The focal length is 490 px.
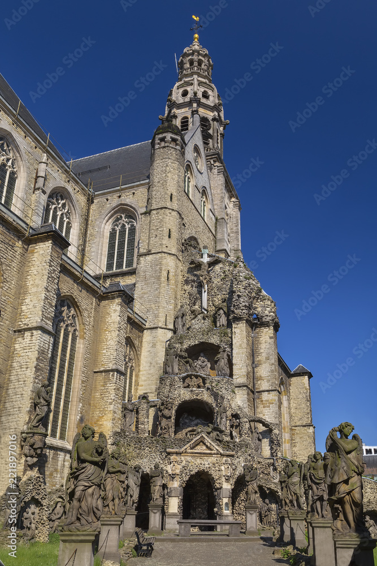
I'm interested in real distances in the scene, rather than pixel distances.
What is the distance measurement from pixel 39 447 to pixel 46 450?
2.15m

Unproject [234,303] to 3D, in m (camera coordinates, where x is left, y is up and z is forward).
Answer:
(-2.28, -1.02, 24.00)

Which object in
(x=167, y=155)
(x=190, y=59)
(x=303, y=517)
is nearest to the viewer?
(x=303, y=517)

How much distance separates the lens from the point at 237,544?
14484 mm

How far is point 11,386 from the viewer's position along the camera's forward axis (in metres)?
15.0

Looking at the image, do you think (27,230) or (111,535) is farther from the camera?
(27,230)

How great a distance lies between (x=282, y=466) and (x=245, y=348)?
540 centimetres

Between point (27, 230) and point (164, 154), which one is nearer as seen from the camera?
point (27, 230)

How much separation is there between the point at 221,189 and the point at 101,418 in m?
24.2

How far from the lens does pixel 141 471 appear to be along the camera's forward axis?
1847cm

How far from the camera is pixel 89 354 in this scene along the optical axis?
20.0m

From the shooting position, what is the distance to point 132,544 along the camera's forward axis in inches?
464

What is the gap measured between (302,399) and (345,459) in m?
25.3

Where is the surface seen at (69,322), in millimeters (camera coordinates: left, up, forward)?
(4688, -1566, 19172)

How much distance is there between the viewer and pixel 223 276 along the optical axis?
26.3 m

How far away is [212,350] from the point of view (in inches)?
973

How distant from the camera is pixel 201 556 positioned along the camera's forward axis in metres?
11.5

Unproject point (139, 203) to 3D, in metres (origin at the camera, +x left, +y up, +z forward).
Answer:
(2.91, 4.71, 28.91)

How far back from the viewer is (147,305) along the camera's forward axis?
2497 cm

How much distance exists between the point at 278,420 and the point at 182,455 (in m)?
6.23

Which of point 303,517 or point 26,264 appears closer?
point 303,517

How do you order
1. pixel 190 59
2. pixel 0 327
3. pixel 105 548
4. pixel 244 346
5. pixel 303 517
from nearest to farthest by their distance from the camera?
pixel 105 548 < pixel 303 517 < pixel 0 327 < pixel 244 346 < pixel 190 59

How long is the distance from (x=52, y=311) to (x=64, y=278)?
271cm
